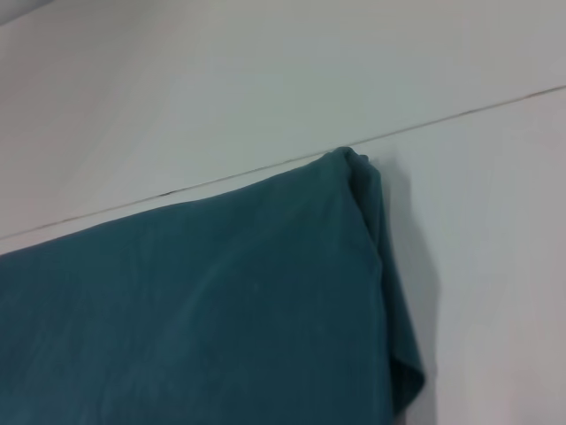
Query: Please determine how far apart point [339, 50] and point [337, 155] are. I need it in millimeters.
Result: 171 mm
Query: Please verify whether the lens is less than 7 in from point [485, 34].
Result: no
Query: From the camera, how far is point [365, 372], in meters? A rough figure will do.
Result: 0.27 m
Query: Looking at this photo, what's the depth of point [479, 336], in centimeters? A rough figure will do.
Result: 27 cm
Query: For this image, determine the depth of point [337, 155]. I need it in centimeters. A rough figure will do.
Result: 36 cm
